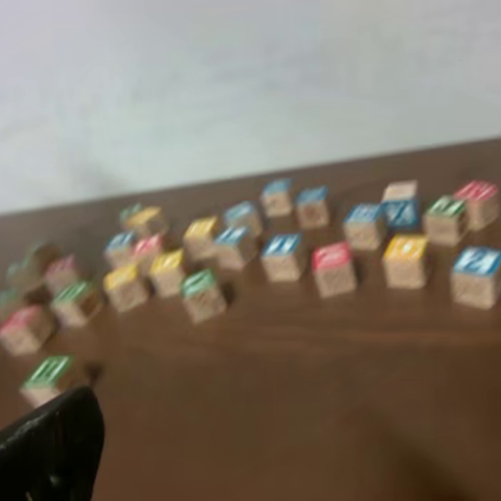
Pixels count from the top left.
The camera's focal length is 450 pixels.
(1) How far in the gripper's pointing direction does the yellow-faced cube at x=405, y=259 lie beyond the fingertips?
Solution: 24.9 cm ahead.
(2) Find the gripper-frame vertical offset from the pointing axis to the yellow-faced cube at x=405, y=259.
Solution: The gripper should go 8.5 cm down.
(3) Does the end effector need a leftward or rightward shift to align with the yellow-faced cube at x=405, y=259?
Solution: From what I can see, right.
